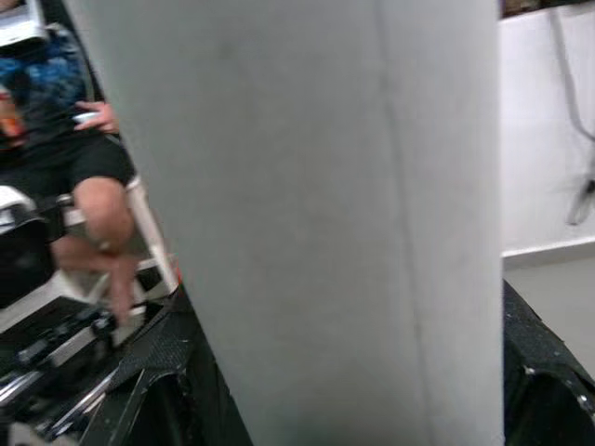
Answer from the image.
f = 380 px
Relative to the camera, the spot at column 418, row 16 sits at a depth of 0.040 metres.
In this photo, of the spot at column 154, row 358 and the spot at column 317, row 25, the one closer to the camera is the spot at column 317, row 25.
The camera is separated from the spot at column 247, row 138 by 0.044 metres.
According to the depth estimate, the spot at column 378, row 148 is 0.044 metres from the camera.
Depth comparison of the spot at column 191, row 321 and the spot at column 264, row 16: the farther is the spot at column 191, row 321.
